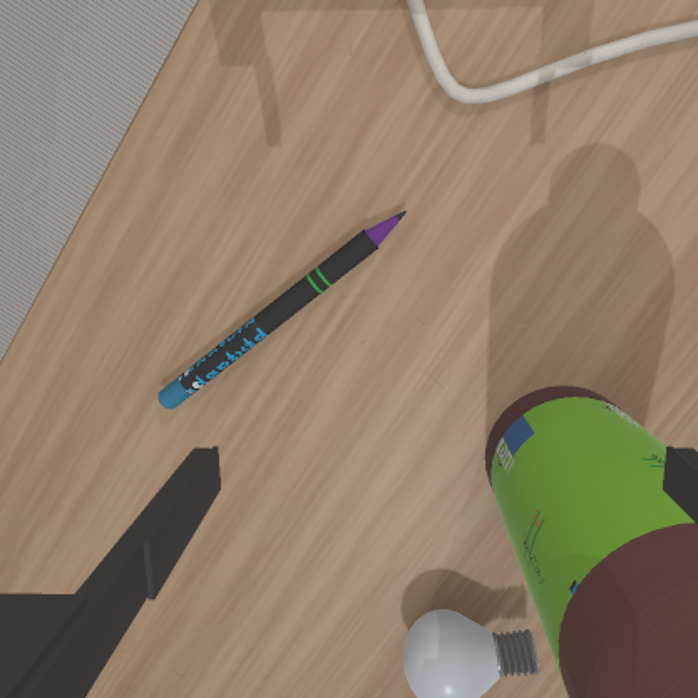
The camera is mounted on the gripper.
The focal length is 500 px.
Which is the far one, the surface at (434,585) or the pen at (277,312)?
That's the surface at (434,585).

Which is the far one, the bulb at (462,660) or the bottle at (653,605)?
That's the bulb.

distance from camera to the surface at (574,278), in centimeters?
It's 20.3 centimeters away.

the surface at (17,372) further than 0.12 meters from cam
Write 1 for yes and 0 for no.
1

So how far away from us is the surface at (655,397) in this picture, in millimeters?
Roughly 213 millimeters.

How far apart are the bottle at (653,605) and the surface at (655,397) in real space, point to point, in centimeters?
They're about 13.3 centimeters apart.

